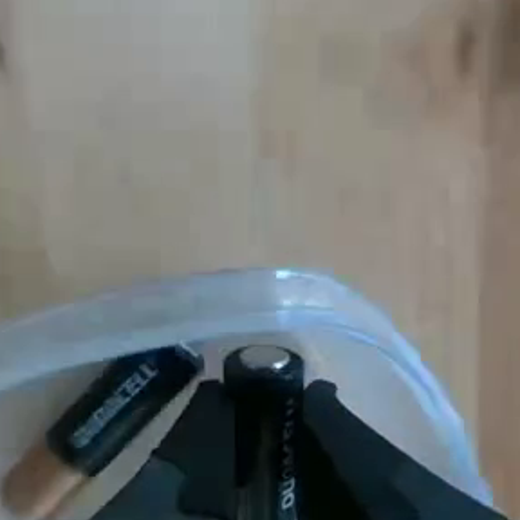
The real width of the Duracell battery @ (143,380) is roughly 0.013 m.
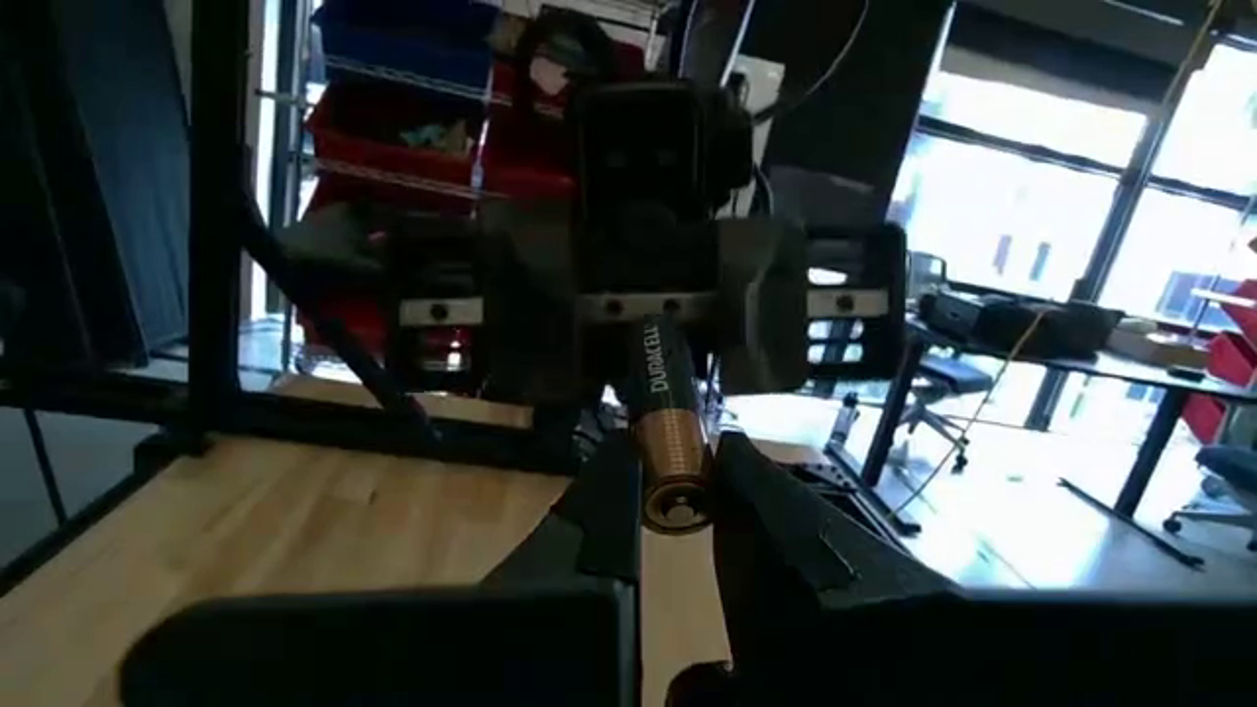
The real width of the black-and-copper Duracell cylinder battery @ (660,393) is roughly 0.011 m.
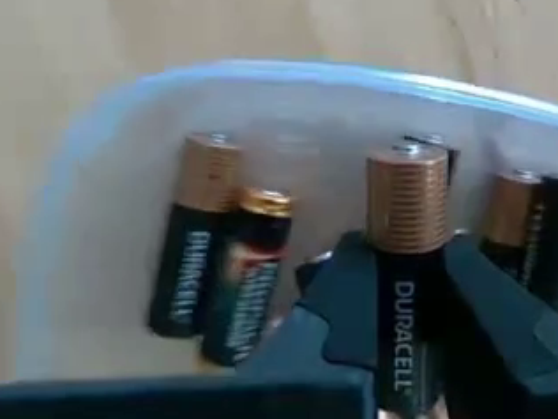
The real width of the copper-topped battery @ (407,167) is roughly 0.013 m.
